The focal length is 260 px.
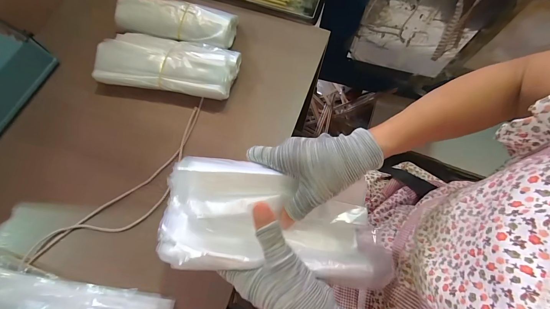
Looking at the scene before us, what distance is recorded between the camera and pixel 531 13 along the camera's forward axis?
1.737 ft

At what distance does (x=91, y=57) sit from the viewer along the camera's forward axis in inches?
17.82

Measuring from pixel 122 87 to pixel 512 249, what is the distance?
51.2cm

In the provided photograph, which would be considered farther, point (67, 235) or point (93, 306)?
point (67, 235)

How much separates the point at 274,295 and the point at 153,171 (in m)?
0.27

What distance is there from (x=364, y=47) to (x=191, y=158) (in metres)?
0.62

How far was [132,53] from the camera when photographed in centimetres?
41.4

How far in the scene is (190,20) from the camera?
451mm

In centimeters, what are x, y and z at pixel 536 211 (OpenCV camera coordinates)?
(16.5, 3.6, 16.5)

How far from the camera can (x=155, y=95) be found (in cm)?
43.5

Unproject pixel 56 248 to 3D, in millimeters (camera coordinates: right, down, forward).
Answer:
(-286, 124, 344)

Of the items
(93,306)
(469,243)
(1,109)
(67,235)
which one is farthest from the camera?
(1,109)

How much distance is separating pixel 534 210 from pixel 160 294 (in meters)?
0.38

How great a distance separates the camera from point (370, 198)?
44.4cm

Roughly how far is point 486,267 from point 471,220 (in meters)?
0.05

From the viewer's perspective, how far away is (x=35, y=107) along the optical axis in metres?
0.43

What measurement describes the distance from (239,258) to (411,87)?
2.511ft

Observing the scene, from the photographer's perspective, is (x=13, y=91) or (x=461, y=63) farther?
(x=461, y=63)

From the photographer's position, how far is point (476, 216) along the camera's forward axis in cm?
21.4

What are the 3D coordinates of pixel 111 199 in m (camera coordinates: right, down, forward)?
(-0.230, 0.063, 0.370)

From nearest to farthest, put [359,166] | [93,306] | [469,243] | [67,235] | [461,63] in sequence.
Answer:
[469,243], [359,166], [93,306], [67,235], [461,63]

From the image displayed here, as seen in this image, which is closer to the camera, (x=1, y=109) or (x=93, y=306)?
(x=93, y=306)

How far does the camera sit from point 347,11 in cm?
64.4
